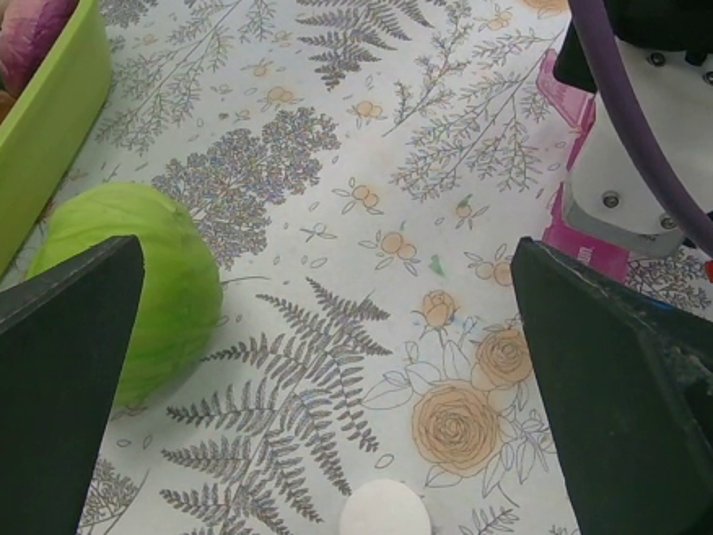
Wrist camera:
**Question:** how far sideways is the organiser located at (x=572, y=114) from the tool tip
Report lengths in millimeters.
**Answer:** I'd say 136 millimeters to the right.

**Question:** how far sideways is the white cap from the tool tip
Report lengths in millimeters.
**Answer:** I'd say 23 millimeters to the right.

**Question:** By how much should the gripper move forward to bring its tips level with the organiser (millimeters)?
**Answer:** Around 178 millimeters forward.

